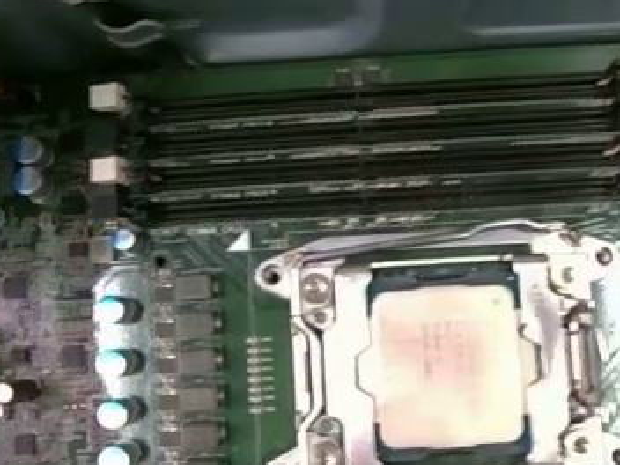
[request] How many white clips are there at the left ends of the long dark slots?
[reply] There are two white clips.
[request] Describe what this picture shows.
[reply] It is a close view of a green computer motherboard, with a processor in a metal-framed socket, long dark memory slots above it and rows of small electronic parts to the left.
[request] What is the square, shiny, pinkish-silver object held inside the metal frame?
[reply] It is a computer processor sitting in its socket.
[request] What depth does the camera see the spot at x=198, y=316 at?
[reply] Estimated at 193mm.
